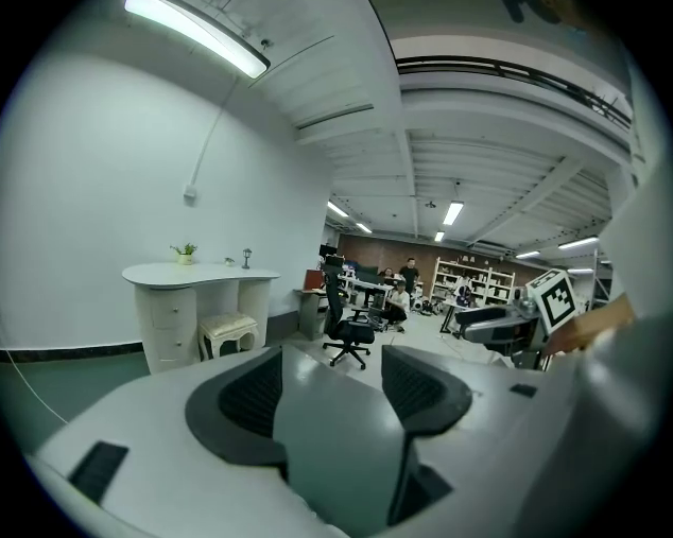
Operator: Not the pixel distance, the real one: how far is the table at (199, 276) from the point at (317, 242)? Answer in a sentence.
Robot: A straight line from the table at (199, 276) to the point at (317, 242) would be 2.0 metres long.
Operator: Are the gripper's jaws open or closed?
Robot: The gripper is open, with a clear gap between its two jaws.
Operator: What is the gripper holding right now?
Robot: Nothing
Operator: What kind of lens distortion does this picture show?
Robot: Strong fisheye distortion with dark corners
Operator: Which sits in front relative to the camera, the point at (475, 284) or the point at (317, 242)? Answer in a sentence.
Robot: For the point at (475, 284) versus the point at (317, 242), closer to the camera is the point at (317, 242).
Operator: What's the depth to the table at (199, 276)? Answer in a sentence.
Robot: The picture puts the table at (199, 276) at a depth of 0.8 metres.
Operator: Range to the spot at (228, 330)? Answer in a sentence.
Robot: From where the picture was taken, the spot at (228, 330) is about 0.9 metres away.
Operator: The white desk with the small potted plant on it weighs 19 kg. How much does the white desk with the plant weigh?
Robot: 19 kg
